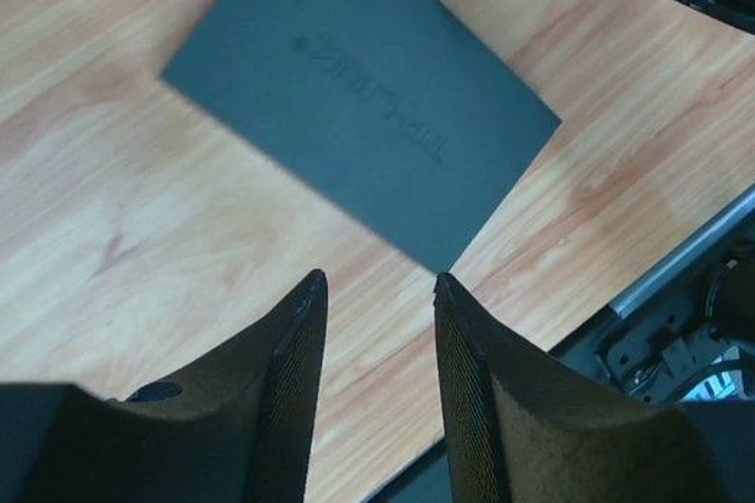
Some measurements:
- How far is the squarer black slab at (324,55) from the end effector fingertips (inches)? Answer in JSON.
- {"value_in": 4.7}
